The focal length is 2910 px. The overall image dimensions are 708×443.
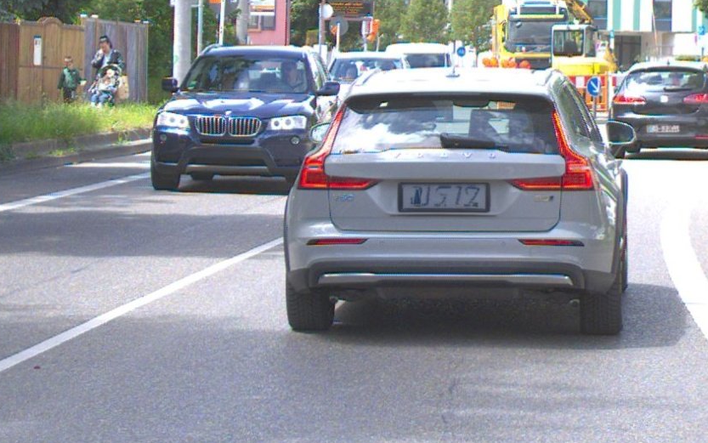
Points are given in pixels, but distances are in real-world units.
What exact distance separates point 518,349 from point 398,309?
2.31ft

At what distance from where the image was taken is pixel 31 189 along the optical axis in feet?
106

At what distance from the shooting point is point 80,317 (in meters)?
17.3

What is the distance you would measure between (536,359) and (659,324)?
2.21 metres

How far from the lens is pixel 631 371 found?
14565 mm

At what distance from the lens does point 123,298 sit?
18.5 metres

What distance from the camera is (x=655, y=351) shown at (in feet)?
51.1

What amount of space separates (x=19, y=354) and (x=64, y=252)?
295 inches

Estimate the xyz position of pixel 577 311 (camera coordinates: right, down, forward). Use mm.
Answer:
(1210, 483, 15800)

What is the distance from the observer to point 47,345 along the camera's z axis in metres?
15.5

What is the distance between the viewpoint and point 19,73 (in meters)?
51.7

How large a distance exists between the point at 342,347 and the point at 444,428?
349cm

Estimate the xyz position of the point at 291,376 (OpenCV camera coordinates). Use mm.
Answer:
(-306, 755, 14376)

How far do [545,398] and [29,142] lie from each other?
2488cm

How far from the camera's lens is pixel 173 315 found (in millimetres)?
17226

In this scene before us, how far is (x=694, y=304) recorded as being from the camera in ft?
60.3

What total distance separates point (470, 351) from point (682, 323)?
2.14m

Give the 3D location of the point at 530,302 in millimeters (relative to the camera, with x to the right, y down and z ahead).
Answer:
(925, 418, 15274)
